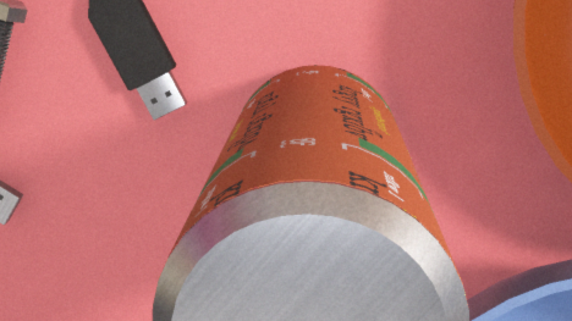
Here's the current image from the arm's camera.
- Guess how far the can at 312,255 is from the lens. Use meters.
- ~0.119 m
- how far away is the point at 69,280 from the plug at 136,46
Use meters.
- ~0.090 m
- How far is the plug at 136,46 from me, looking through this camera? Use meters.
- ~0.240 m
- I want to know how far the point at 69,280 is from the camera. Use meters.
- ~0.270 m
